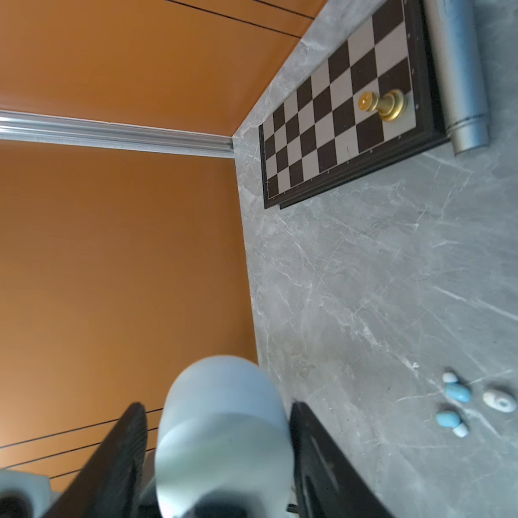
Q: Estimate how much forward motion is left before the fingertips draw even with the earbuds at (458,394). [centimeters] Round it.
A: Something like 13 cm.
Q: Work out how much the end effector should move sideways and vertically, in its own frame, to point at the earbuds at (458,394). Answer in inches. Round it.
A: It's 10 in right and 6 in down in the gripper's frame.
